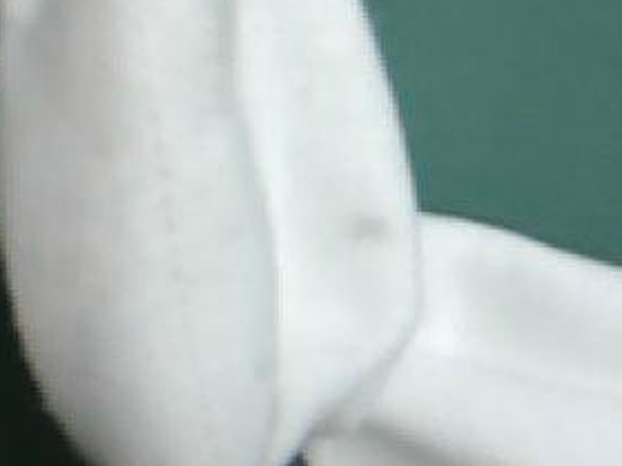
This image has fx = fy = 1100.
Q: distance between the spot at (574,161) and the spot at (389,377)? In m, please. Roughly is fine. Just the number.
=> 0.03
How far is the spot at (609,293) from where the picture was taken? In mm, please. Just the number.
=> 125
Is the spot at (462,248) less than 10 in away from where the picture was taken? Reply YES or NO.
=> YES
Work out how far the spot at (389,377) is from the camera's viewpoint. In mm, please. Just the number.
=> 124
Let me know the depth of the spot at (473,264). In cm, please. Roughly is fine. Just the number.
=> 12
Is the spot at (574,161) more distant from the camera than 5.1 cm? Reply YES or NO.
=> YES
